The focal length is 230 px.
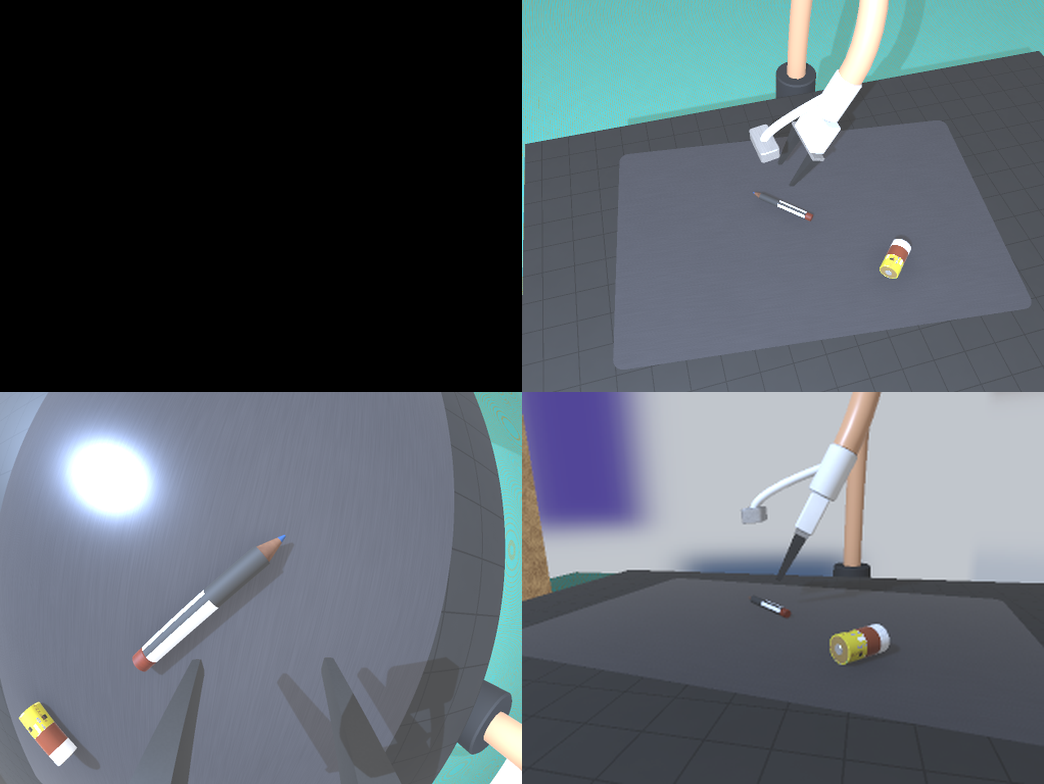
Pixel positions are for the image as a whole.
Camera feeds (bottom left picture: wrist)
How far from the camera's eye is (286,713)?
0.146 metres

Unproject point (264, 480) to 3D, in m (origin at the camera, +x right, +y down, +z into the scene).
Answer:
(0.002, -0.067, 0.133)

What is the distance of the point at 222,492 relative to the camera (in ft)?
0.437

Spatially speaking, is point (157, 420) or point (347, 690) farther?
point (157, 420)

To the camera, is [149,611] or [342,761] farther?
[149,611]

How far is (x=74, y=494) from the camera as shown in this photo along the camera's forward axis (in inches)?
5.04

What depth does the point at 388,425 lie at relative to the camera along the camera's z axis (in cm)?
13.2

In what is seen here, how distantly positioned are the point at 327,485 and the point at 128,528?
0.439 ft

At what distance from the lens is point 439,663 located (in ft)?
0.488

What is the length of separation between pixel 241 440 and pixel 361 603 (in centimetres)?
13.3

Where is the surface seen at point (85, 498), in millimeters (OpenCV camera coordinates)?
(-131, -67, 129)

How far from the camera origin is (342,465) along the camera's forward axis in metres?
0.134

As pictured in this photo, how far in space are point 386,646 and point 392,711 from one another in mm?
63

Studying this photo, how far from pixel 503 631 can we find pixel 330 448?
2347 millimetres

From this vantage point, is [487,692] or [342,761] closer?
[342,761]

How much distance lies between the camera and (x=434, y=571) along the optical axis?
0.142 metres

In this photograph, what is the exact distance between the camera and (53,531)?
129 millimetres

